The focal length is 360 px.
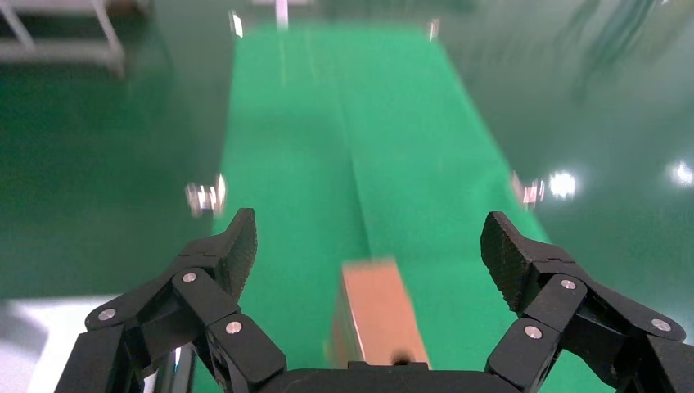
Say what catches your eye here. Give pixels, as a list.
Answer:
- box [379, 314]

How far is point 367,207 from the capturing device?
2.055 feet

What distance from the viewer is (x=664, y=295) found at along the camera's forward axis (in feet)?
1.789

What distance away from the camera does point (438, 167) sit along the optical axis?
0.681m

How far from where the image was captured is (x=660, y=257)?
0.581 metres

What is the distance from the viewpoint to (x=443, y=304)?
0.532 meters

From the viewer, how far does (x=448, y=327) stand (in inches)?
20.23

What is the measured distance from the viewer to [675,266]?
22.54 inches

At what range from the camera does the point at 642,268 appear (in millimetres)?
571
